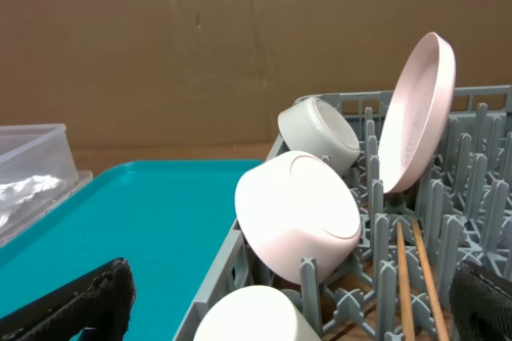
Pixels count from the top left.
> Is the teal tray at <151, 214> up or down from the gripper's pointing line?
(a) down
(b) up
(a) down
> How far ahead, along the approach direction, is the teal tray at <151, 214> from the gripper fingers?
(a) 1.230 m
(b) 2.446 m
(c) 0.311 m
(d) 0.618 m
(c) 0.311 m
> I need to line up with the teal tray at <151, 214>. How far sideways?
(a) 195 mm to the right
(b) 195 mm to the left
(b) 195 mm to the left
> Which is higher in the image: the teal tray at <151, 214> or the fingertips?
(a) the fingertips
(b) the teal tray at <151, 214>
(b) the teal tray at <151, 214>
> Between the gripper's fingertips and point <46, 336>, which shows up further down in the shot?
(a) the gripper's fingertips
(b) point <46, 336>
(b) point <46, 336>
